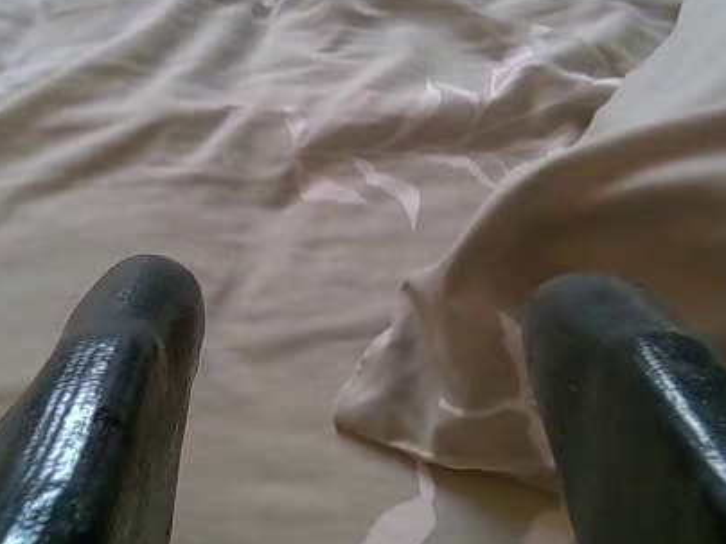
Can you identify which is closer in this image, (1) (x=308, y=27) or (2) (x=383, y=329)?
(2) (x=383, y=329)

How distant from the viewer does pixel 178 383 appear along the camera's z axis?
0.286ft

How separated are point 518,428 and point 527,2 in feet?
0.981

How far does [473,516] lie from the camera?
0.900ft

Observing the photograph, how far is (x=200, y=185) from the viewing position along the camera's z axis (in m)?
0.363

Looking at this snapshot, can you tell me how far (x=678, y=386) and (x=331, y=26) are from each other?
1.327 feet

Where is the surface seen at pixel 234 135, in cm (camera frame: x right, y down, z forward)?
(-6.8, -7.2, 38.2)

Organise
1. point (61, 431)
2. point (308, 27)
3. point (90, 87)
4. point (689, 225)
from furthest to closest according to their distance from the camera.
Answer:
point (308, 27) > point (90, 87) > point (689, 225) > point (61, 431)

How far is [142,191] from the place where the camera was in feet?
1.179

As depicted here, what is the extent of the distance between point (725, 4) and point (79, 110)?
32.3 cm

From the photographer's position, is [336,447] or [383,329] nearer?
[336,447]

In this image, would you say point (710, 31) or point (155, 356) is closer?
point (155, 356)

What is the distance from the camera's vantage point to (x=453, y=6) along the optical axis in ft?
1.475

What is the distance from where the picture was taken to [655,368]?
7.3 centimetres

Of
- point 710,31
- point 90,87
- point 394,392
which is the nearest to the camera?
point 394,392

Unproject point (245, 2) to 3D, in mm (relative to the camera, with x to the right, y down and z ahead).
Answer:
(-74, -169, 448)

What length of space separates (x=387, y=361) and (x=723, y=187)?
0.135m

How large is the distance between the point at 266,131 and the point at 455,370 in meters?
0.180

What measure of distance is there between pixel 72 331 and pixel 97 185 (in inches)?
11.89

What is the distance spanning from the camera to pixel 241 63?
0.415 metres

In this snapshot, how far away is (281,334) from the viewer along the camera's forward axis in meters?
0.320

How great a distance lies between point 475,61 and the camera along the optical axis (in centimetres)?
42.1

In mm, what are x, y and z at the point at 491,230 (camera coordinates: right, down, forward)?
(45, -14, 259)
